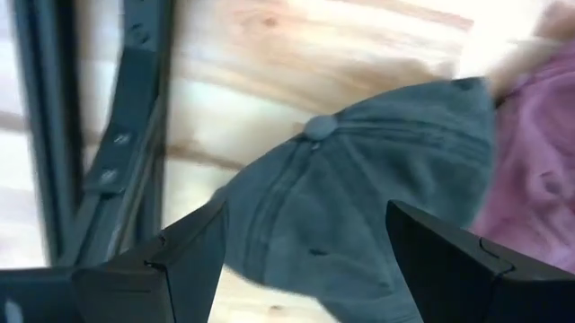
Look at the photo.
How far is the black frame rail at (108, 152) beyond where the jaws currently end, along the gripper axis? Roughly 4.4 cm.
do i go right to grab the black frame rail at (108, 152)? no
